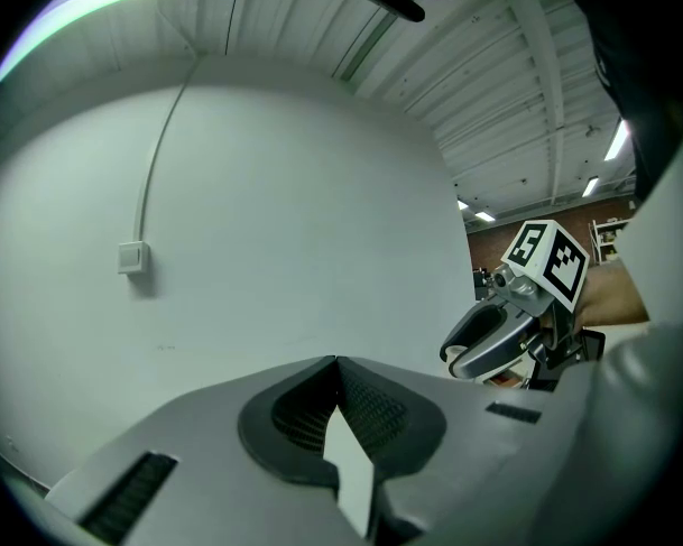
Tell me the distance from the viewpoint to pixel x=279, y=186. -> 53.8 cm
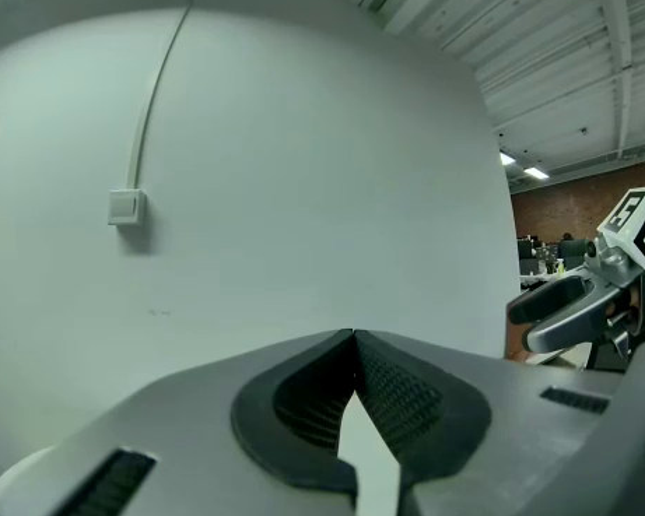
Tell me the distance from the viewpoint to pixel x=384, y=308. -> 71.0 cm
